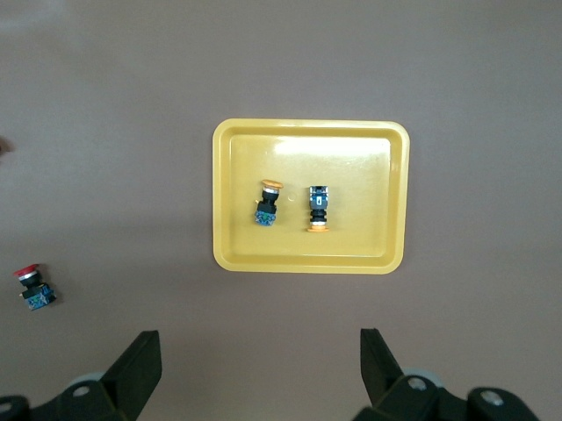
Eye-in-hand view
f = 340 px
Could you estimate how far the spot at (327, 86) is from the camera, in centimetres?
From the viewpoint of this photo, the spot at (327, 86) is 58.6 cm away.
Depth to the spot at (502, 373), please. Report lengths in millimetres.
The distance from the camera to the spot at (502, 373) is 637 mm.
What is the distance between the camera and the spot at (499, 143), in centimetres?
The z-distance from the camera to the spot at (499, 143) is 58.9 cm.
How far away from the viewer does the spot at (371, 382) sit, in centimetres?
The distance between the lens and the spot at (371, 382) is 13.2 cm.
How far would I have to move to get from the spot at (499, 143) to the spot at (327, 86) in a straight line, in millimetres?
A string stretched from the spot at (499, 143) to the spot at (327, 86) would measure 316 mm.
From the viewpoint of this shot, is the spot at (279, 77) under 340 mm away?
No.
